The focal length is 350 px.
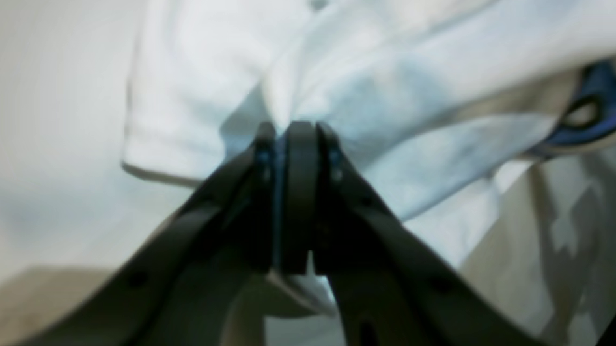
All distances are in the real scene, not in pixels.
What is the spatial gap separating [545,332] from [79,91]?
0.276 metres

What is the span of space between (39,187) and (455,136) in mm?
163

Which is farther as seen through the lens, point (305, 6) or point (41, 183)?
point (305, 6)

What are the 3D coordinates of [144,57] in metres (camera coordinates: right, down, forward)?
(-0.061, -0.043, 0.128)

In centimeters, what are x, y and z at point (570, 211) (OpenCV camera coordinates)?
(17.6, 2.5, 24.2)

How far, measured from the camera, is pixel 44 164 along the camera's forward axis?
111 millimetres

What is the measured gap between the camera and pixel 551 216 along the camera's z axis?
0.760ft

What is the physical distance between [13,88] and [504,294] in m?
0.249

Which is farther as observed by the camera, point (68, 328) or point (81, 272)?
point (81, 272)

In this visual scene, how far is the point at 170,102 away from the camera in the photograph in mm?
130

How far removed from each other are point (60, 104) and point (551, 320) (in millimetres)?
282

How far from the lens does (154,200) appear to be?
130mm

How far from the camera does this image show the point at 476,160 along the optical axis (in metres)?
0.169

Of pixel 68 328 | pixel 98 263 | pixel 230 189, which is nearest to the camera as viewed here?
pixel 68 328

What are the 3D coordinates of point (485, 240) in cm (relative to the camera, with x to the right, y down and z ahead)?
(10.0, 3.8, 20.3)

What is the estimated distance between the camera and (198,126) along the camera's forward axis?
0.131 metres

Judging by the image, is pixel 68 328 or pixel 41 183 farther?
pixel 41 183

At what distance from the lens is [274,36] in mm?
150

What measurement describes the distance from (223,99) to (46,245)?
7.7cm

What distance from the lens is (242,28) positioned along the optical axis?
14.4cm

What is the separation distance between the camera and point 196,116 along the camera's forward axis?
0.131 metres

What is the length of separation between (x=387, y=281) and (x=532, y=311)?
201mm

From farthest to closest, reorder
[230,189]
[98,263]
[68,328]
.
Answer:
[98,263]
[230,189]
[68,328]
